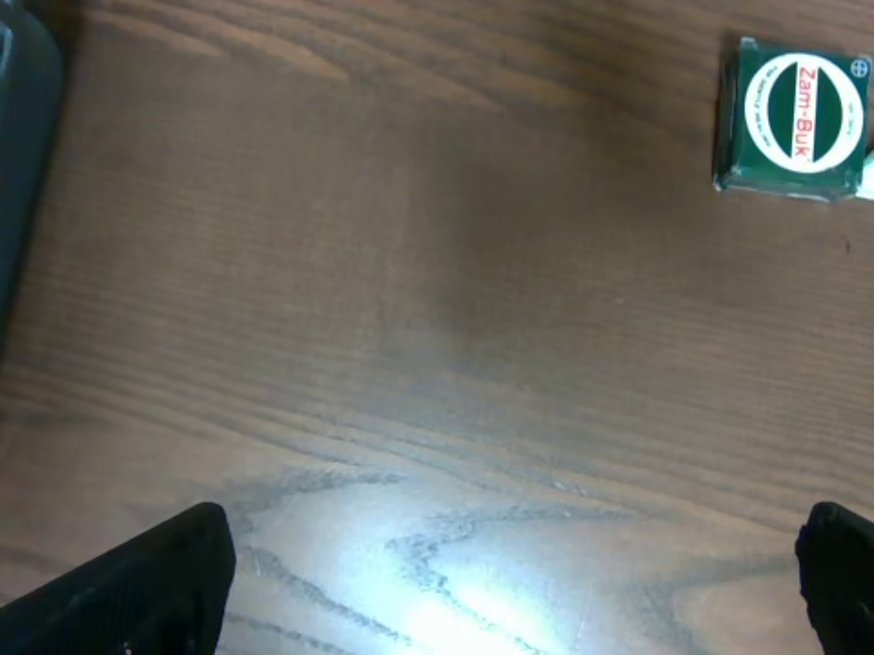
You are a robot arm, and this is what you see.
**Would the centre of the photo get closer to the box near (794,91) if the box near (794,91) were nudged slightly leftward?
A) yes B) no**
A

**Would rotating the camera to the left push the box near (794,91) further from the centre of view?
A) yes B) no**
A

